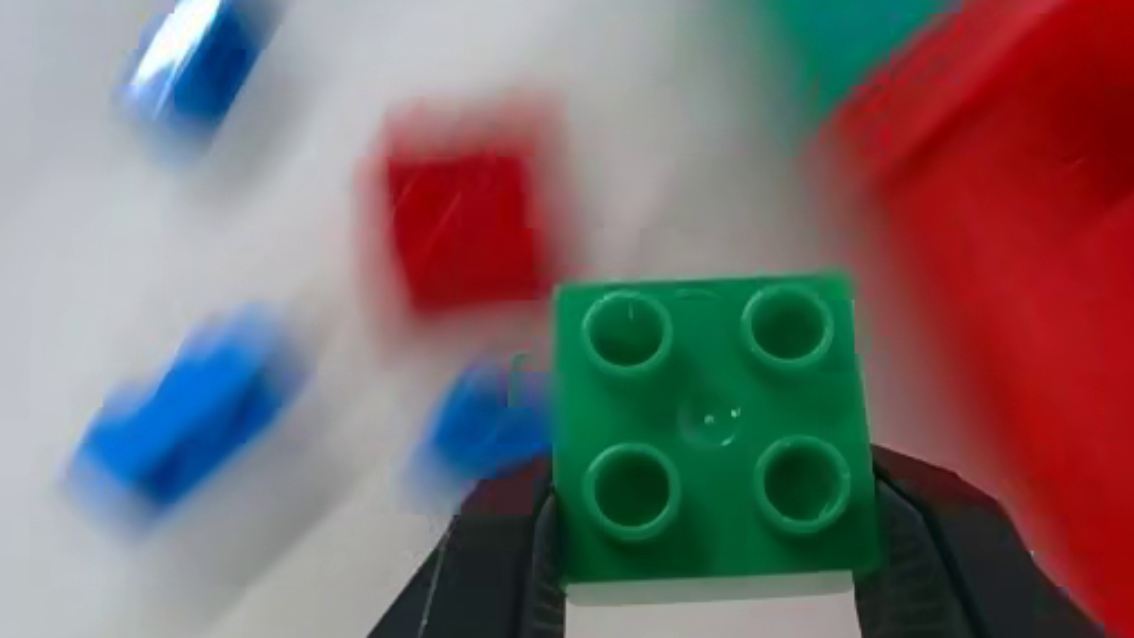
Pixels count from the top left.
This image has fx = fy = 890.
Operator: gripper aperture needed for the green block? Measure in cm. Tell me briefly.
Robot: Measured across, the green block comes to 3.1 cm.
Operator: distance camera the green block
Measure in cm. Answer in a sentence.
Robot: As far as I can tell, the green block is 8.7 cm from the camera.
